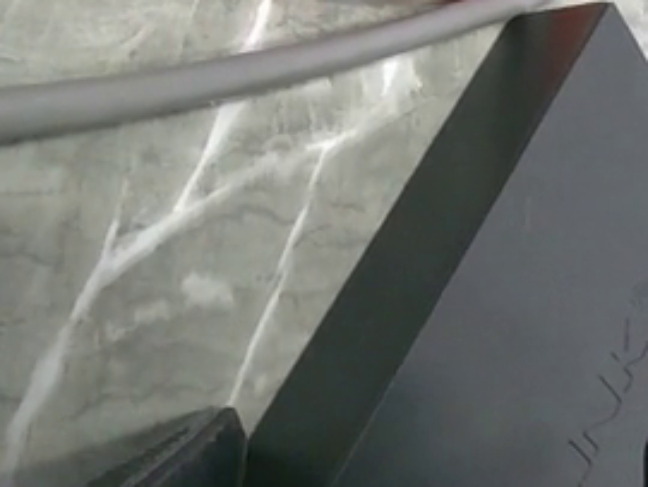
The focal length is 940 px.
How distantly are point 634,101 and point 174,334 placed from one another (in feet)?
0.317

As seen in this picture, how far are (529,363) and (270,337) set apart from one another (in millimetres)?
45

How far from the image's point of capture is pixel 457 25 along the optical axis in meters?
0.181

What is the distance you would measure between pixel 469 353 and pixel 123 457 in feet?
0.185

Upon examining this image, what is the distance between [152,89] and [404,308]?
51 mm

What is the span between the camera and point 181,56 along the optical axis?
0.150 metres

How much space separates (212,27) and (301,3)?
17 millimetres

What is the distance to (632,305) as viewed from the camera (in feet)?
0.588

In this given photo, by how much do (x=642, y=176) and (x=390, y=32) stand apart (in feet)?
0.184

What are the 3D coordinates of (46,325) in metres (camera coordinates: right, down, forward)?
(-0.038, 0.012, 0.139)

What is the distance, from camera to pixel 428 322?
0.489ft

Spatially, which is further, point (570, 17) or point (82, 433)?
point (570, 17)

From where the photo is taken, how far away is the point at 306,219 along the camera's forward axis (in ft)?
0.538

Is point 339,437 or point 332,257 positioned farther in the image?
point 332,257

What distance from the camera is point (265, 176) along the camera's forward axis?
159mm

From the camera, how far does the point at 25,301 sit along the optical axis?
13.7 centimetres

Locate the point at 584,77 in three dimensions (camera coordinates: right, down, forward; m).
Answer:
(0.047, -0.030, 0.169)

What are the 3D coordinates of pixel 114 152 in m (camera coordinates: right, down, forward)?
(-0.030, -0.013, 0.144)

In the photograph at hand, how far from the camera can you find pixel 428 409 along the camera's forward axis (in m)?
0.149

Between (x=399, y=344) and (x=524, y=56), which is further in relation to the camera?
(x=524, y=56)

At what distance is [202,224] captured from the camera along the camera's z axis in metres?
0.152
